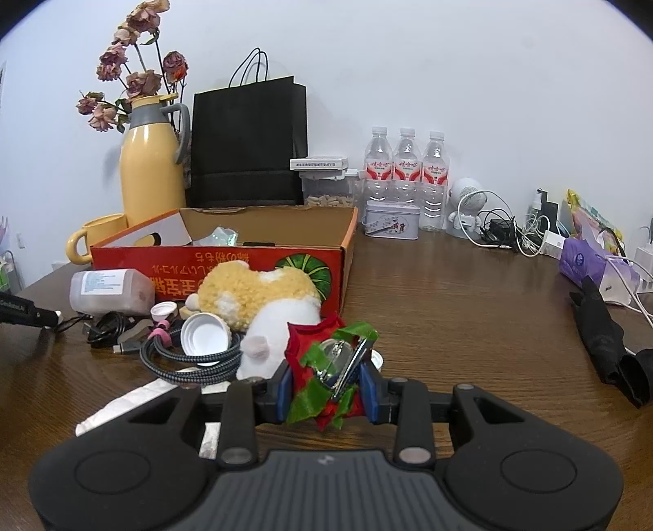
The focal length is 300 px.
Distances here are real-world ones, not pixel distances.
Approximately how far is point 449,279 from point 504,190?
0.41 metres

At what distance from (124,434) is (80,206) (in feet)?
3.98

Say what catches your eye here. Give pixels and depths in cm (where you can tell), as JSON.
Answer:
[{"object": "upturned white lid", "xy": [205, 337], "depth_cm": 22.2}, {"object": "folded black umbrella", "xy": [609, 343]}, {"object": "metal clip", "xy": [331, 368], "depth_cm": 12.8}, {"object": "tin", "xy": [391, 220], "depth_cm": 56.1}]

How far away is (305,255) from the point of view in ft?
0.88

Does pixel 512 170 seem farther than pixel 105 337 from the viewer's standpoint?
Yes

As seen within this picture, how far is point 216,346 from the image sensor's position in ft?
0.72

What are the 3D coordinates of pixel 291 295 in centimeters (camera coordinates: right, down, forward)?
(-2.7, 0.1, 22.7)

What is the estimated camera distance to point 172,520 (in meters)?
0.03

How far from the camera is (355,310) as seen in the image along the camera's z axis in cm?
31.5

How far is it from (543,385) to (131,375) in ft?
1.11

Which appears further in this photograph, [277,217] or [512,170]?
[512,170]

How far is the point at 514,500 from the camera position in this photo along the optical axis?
3.7 cm

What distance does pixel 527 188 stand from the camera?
0.59 metres

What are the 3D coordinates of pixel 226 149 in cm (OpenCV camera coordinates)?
(-21.9, -31.3, 57.8)

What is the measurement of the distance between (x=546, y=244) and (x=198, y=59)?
0.96 meters

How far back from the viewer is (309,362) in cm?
12.9

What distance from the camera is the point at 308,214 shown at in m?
0.48
